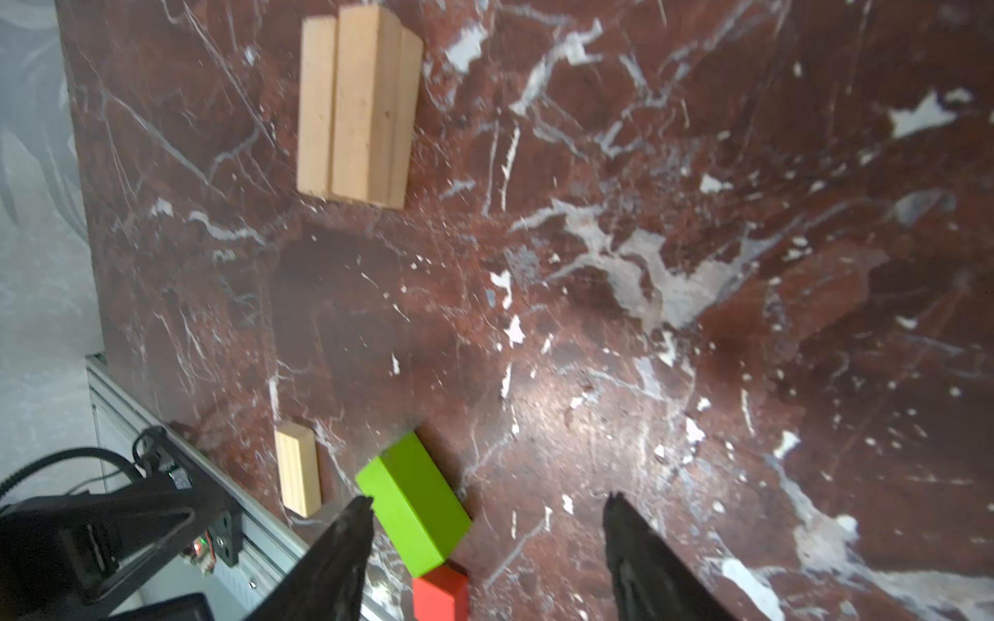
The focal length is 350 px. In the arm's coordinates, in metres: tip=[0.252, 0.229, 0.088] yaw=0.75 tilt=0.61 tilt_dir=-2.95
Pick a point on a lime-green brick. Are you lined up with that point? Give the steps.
Lime-green brick: at (422, 516)
Spot straight below the gripper: (568, 403)
Error right in the image ≈ -0.069 m
Error up in the image ≈ -0.063 m
Image right, in the arm's axes = (cos(yaw), sin(yaw)) = (cos(0.75), sin(0.75)) = (0.732, 0.682)
Image up, in the arm's axes = (-sin(yaw), cos(yaw)) = (-0.682, 0.732)
Move = error right × image right + error up × image up = -0.069 × (0.732, 0.682) + (-0.063) × (-0.682, 0.732) = (-0.008, -0.093) m
Goal = tip + move = (0.252, 0.229) + (-0.008, -0.093) = (0.244, 0.136) m
Distance to move = √((-0.008)² + (-0.093)²) = 0.093 m
Lined up (within 0.02 m)? 0.093 ≥ 0.02, so no
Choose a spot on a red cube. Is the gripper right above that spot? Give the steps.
Red cube: at (440, 587)
Spot straight below the gripper: (568, 403)
Error right in the image ≈ -0.069 m
Error up in the image ≈ -0.116 m
Image right, in the arm's axes = (cos(yaw), sin(yaw)) = (cos(0.75), sin(0.75)) = (0.732, 0.682)
Image up, in the arm's axes = (-sin(yaw), cos(yaw)) = (-0.682, 0.732)
Move = error right × image right + error up × image up = -0.069 × (0.732, 0.682) + (-0.116) × (-0.682, 0.732) = (0.029, -0.132) m
Goal = tip + move = (0.252, 0.229) + (0.029, -0.132) = (0.281, 0.097) m
Distance to move = √(0.029² + (-0.132)²) = 0.135 m
Lined up (within 0.02 m)? 0.135 ≥ 0.02, so no
